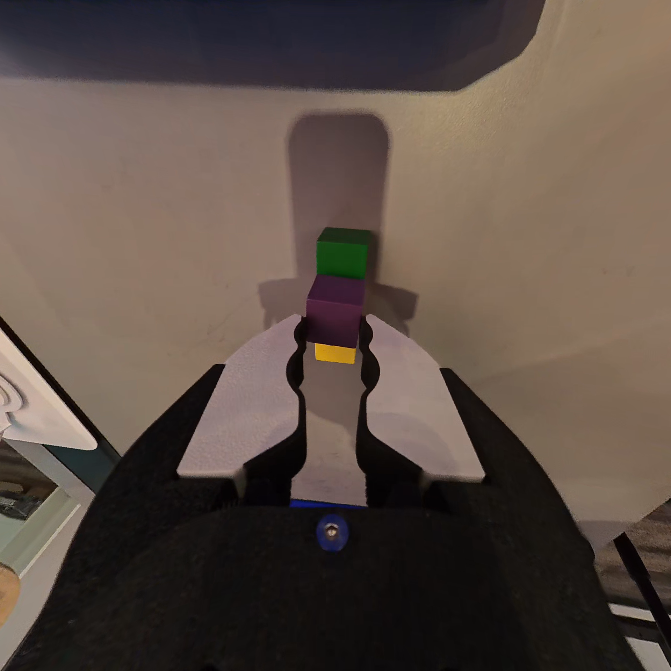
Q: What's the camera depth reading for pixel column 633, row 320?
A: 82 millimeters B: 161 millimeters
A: B
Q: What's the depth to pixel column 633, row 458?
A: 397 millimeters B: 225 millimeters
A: B
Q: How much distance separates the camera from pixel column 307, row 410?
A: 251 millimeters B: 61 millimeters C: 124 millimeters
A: A
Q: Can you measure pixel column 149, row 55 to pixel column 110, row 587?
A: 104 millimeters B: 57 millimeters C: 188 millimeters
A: C
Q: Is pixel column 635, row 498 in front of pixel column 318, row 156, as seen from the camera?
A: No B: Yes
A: A
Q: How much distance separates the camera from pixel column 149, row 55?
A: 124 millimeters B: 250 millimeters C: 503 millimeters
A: A
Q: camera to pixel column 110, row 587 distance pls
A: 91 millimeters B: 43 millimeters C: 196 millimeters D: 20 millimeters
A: B
